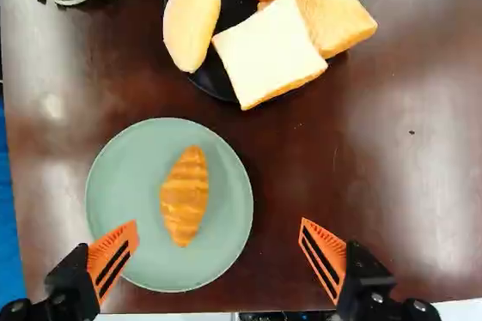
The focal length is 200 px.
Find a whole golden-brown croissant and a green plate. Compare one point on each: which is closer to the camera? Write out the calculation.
Whole golden-brown croissant: at (185, 190), depth ≈ 26.8 cm
Green plate: at (127, 174), depth ≈ 31.4 cm
Compare the depths: 26.8 < 31.4
Closer: whole golden-brown croissant
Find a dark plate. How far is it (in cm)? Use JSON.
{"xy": [210, 78], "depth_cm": 29.6}
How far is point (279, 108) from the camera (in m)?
0.292
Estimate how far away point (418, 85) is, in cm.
26.7
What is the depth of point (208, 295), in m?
0.315
